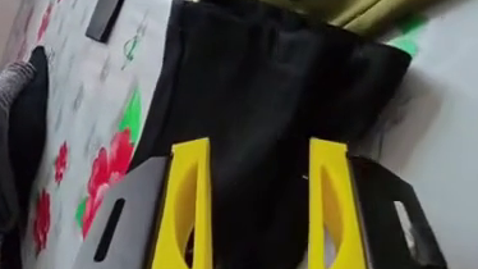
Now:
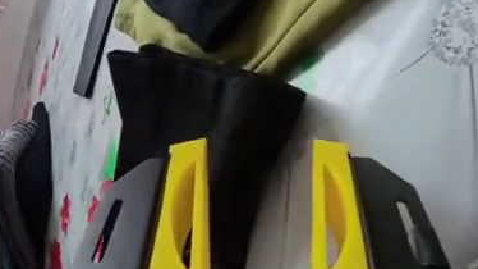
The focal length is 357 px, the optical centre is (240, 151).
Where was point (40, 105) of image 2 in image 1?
[39, 49]
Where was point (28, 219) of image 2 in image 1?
[17, 166]
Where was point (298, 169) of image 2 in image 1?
[389, 138]
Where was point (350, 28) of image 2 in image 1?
[459, 0]
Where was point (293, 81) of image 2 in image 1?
[391, 42]
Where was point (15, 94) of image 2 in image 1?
[10, 36]
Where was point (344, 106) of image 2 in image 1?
[452, 78]
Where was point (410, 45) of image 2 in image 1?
out of view
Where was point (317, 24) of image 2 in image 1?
out of view
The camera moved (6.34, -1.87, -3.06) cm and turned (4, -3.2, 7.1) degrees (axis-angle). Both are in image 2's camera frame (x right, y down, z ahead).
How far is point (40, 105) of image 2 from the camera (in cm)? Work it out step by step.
Same point in image 1: (39, 49)
Lens distortion: too large to triangulate
Estimated depth ≈ 111.0 cm
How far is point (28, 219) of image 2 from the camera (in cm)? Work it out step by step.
Same point in image 1: (17, 166)
Lens distortion: too large to triangulate
Estimated depth ≈ 86.4 cm
